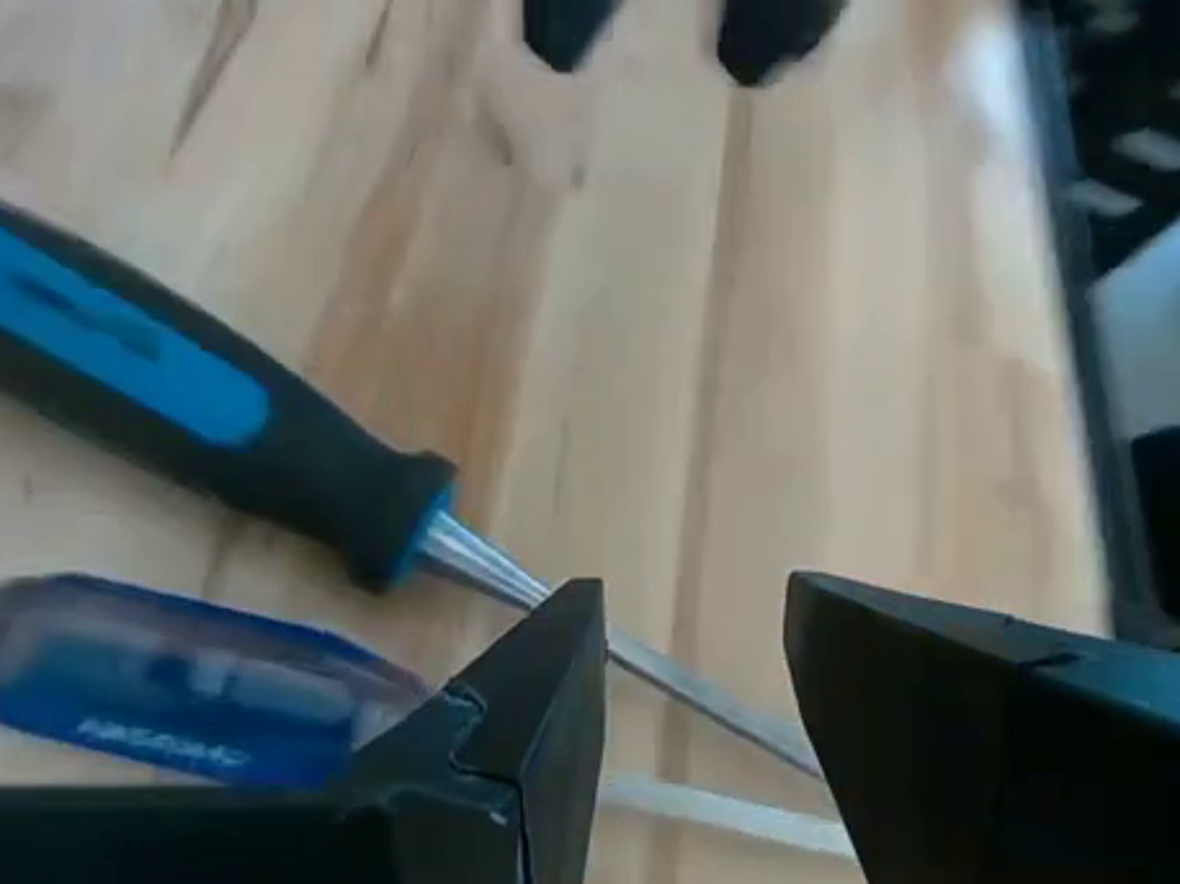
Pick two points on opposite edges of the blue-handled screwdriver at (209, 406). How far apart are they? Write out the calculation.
Actual size ≈ 3.1 cm
Endpoints: (170, 476), (246, 341)
Size in pixels = √((246 - 170)² + (476 - 341)²) = 155 px
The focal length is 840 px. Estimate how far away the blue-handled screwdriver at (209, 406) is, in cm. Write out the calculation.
Depth = focal length × actual size / size in pixels = 840 × 3.1 / 155 = 16.8 cm
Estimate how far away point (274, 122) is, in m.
0.231
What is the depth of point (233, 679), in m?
0.148
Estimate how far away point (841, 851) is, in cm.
19.5
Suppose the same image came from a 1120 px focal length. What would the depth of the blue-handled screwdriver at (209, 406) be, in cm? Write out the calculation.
Depth = focal length × actual size / size in pixels = 1120 × 3.1 / 155 = 22.4 cm
